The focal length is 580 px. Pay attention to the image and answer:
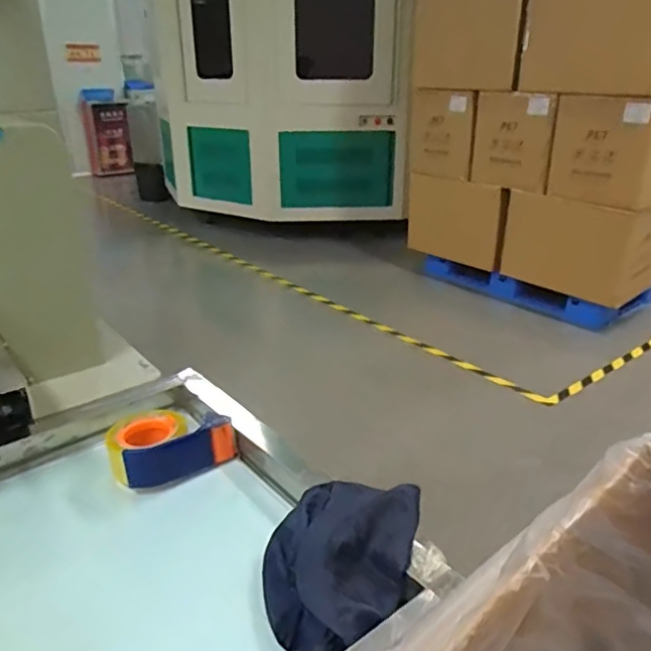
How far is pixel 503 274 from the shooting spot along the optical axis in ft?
9.038

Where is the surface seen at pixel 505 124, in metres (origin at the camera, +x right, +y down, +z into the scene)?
(0.754, -0.843, 2.440)

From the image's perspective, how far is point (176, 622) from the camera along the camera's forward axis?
768 mm

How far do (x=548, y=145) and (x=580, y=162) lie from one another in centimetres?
15.1

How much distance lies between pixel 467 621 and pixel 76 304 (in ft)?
3.183

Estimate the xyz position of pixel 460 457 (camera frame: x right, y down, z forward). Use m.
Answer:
(0.426, 0.417, 1.844)

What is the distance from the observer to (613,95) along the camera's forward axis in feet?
6.776

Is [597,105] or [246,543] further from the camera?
[597,105]

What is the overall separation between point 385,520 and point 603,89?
2057 mm

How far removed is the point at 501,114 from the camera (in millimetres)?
2458

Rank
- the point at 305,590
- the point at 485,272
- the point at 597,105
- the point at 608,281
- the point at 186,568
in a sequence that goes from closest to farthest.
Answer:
1. the point at 305,590
2. the point at 186,568
3. the point at 597,105
4. the point at 608,281
5. the point at 485,272

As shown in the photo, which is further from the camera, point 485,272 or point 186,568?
point 485,272

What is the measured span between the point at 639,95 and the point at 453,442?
4.439 feet

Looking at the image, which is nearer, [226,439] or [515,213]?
[226,439]

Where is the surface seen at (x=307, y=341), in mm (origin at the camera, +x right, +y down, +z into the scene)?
(-78, 69, 2564)

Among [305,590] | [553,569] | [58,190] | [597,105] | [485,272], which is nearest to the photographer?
[553,569]

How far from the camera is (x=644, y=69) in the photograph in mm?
1978

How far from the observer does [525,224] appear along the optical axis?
2.580m

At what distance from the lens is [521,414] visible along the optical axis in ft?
6.128

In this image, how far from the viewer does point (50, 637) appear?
2.343ft

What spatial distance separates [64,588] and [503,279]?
2.421 meters

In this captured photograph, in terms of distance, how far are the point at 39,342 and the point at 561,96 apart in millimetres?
2051

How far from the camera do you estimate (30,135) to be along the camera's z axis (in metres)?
0.934
